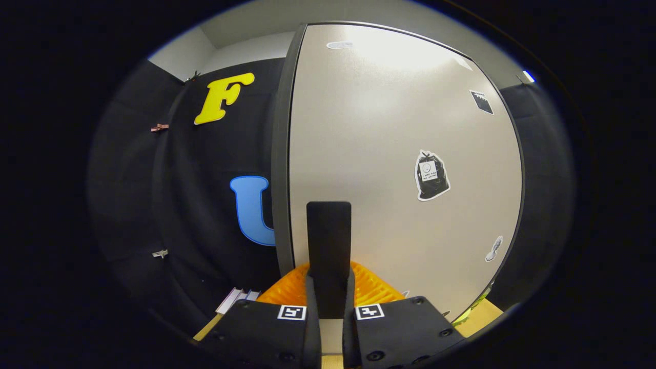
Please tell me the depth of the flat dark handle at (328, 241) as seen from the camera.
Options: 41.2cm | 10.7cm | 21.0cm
10.7cm

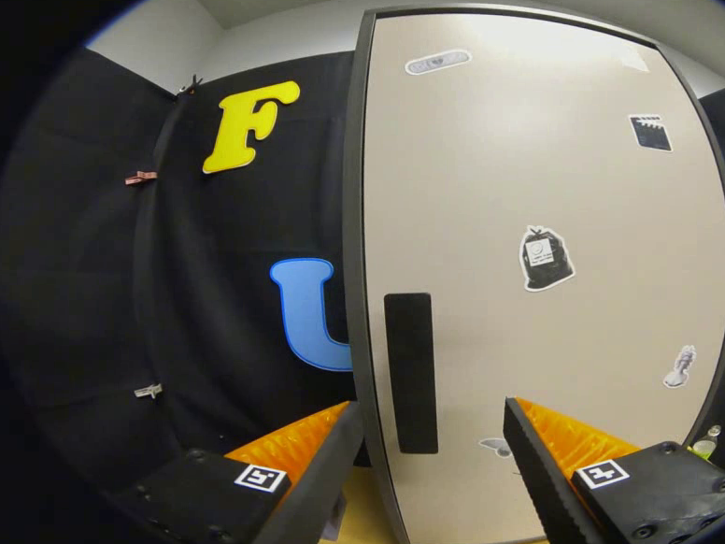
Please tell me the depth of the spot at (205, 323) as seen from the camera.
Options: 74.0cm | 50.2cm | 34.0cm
74.0cm

